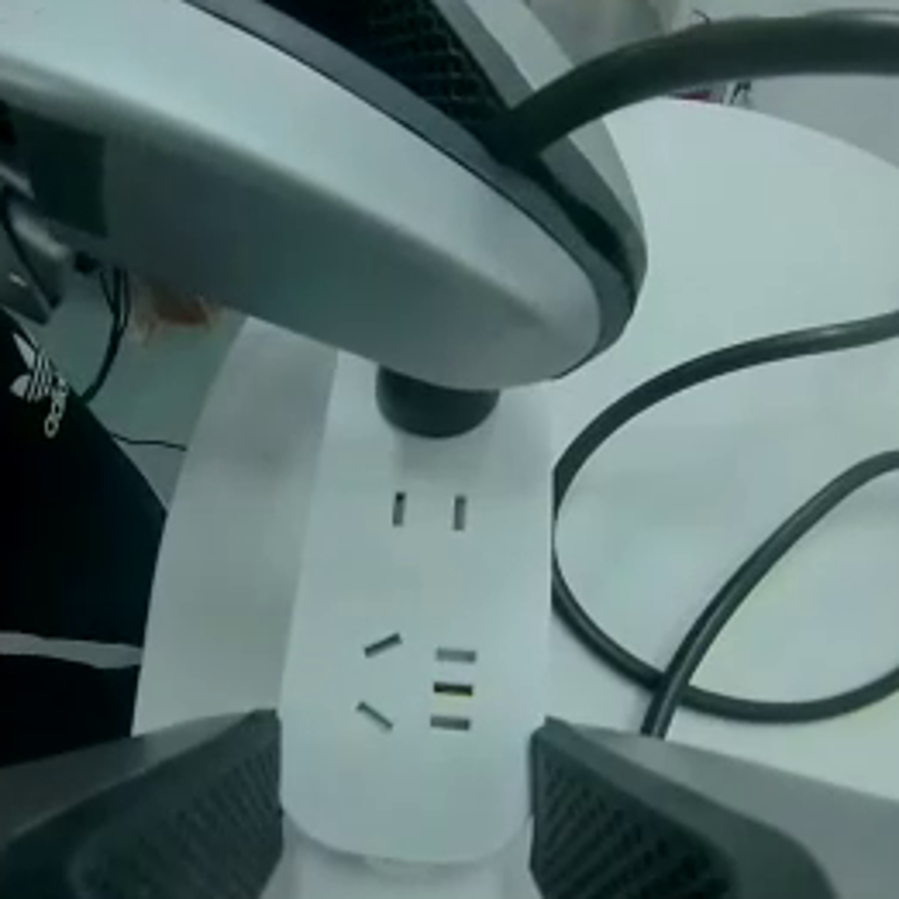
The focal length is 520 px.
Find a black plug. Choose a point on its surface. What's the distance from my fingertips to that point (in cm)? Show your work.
Where the fingertips would meet: at (366, 703), depth ≈ 10.7 cm
Black plug: at (439, 404), depth ≈ 10.8 cm
Forward = object depth - fingertip depth = 10.8 - 10.7 = 0.1 cm
Right of the fingertips ≈ 1.6 cm
Down from the fingertips ≈ -6.5 cm
Distance = sqrt(forward^2 + right^2 + down^2) = sqrt(0.1^2 + 1.6^2 + (-6.5)^2) = 6.7 cm
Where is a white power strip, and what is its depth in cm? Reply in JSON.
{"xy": [408, 642], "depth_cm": 9.2}
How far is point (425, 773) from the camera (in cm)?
8.2
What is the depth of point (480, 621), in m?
0.09
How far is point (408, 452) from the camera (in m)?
0.11
